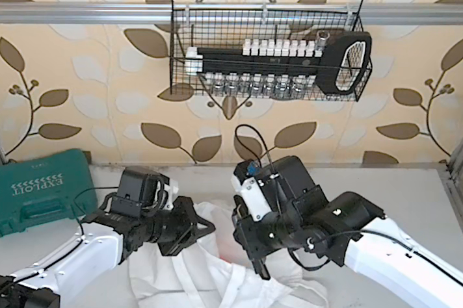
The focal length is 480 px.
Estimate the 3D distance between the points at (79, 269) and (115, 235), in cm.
9.4
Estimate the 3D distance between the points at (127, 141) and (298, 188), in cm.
68.0
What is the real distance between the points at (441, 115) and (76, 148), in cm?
89.5
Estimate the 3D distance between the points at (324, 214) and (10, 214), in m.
0.753
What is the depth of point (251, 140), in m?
1.203
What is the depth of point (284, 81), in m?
0.877
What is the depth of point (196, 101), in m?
1.120
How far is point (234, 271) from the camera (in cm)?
84.8
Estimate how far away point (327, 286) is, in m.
0.933
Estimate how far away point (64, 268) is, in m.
0.560
